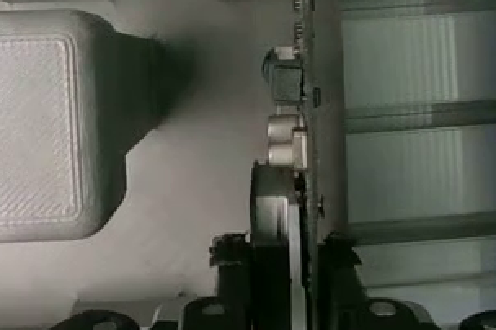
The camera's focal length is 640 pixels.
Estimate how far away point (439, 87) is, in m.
0.22
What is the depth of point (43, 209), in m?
0.08
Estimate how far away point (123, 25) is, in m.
0.22
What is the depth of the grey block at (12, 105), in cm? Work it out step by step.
Actual size ≈ 2.8 cm
Endpoints: (8, 11), (20, 240)
Size in pixels = √((20 - 8)² + (240 - 11)²) = 229 px
Distance = focal length × actual size / size in pixels = 640 × 2.8 / 229 = 7.8 cm
